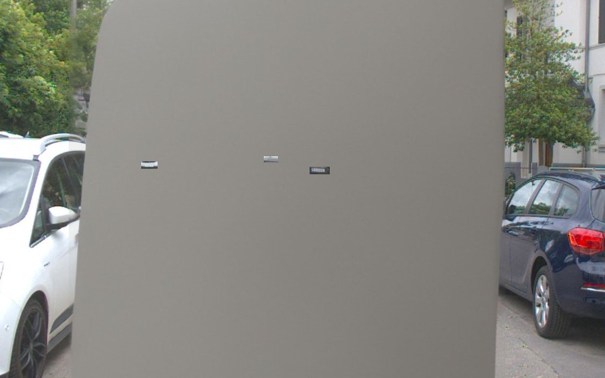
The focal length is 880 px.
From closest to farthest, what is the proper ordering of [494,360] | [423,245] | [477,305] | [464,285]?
1. [494,360]
2. [477,305]
3. [464,285]
4. [423,245]

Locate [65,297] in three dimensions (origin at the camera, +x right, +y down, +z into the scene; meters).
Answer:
(-1.75, 0.76, 6.57)

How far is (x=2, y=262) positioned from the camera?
5611 millimetres

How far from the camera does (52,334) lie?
623 cm

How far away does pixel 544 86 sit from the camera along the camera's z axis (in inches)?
1059

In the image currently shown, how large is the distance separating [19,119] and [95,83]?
5182 millimetres

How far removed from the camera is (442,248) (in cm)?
1534

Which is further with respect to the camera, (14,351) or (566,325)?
(566,325)

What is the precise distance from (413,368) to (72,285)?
2649 millimetres

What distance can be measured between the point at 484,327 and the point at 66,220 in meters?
4.15

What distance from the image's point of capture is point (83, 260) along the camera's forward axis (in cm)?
704

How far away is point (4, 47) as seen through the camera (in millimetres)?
27452

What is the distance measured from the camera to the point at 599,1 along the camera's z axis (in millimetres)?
29990

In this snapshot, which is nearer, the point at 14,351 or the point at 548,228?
the point at 14,351

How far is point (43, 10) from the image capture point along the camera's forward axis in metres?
64.5

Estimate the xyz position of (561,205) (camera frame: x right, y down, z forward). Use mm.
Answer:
(2500, 151, 8453)

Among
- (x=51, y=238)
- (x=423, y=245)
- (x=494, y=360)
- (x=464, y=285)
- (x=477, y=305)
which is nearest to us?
(x=51, y=238)

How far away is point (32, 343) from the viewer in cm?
580

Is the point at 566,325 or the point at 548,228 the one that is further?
the point at 548,228

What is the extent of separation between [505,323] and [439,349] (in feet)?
5.36

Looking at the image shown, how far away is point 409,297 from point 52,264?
4960 mm

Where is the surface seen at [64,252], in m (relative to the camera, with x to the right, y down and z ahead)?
(-1.76, 0.45, 6.55)

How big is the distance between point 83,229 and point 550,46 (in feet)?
88.8
